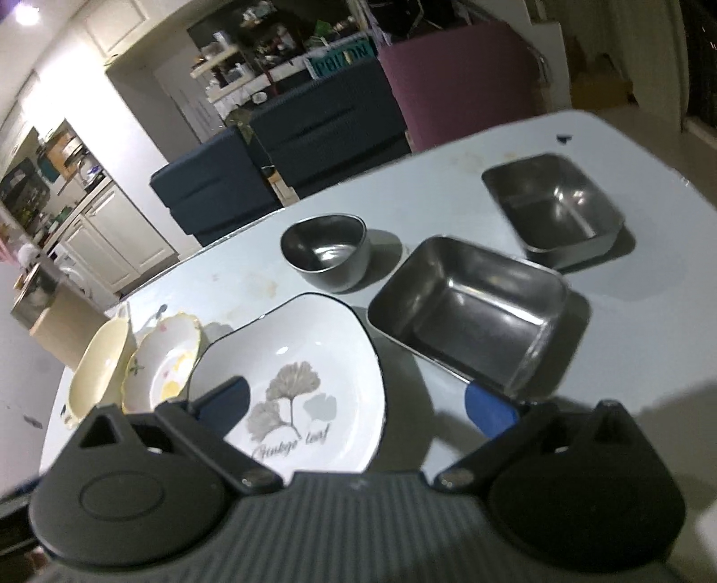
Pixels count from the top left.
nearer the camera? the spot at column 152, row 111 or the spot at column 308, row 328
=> spot at column 308, row 328
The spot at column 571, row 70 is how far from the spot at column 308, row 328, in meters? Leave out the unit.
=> 2.547
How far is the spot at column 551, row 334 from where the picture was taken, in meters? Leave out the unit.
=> 0.197
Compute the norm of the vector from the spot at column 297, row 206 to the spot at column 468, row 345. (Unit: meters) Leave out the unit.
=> 0.331
